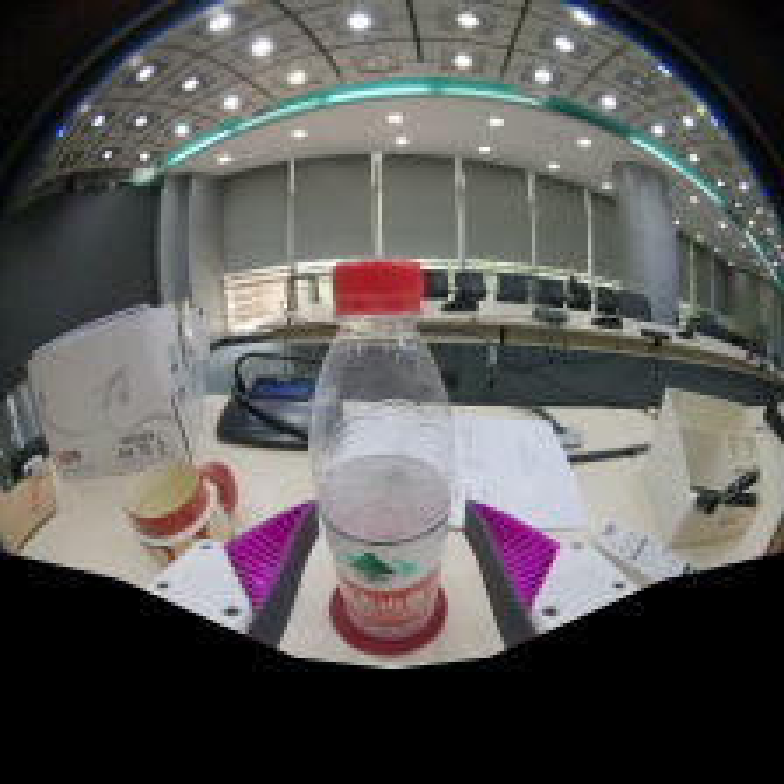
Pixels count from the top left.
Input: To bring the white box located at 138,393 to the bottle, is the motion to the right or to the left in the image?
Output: Right.
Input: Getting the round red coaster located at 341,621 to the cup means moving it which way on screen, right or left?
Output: Left.
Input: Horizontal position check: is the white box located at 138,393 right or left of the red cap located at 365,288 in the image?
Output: Left.
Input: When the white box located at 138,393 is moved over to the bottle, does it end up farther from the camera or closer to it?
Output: Closer.
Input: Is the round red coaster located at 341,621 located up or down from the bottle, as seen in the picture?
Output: Down.
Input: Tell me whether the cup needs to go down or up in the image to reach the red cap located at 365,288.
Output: Up.
